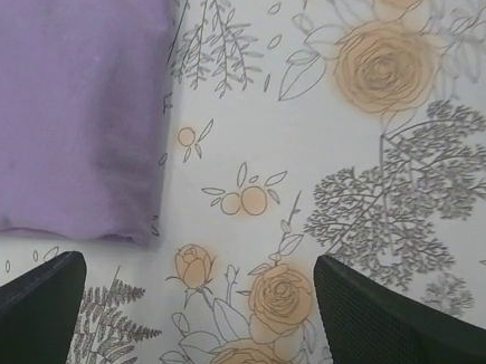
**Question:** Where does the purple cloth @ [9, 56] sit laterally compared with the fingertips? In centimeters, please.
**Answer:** About 8.4 cm left.

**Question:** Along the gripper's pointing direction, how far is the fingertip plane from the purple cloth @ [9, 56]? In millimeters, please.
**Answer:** Around 94 mm forward.

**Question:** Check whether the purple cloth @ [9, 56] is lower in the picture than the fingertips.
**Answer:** No.

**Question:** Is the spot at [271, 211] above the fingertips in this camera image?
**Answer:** Yes.

